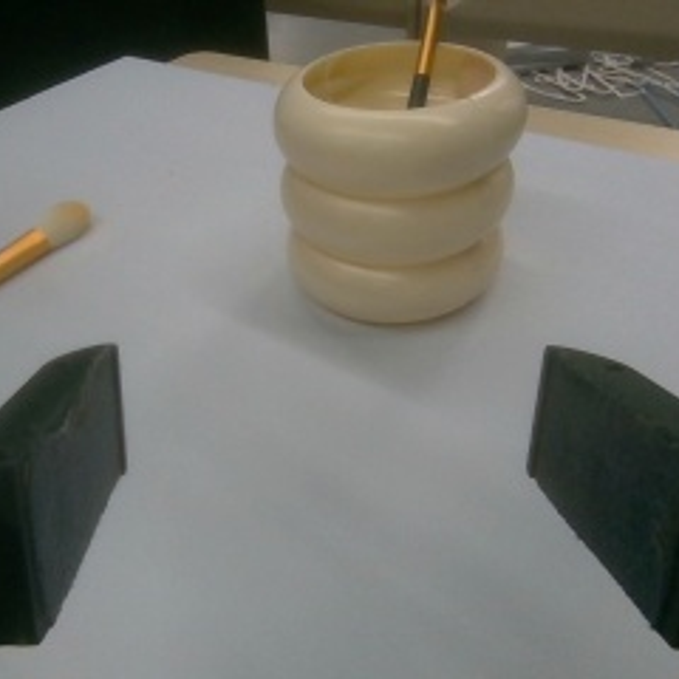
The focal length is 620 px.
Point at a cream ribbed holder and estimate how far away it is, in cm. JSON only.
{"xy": [397, 173], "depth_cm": 22.9}
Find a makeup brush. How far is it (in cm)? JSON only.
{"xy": [69, 219], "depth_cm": 36.8}
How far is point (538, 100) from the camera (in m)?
2.04
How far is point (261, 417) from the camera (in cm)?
25.3
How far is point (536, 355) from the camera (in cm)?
26.3
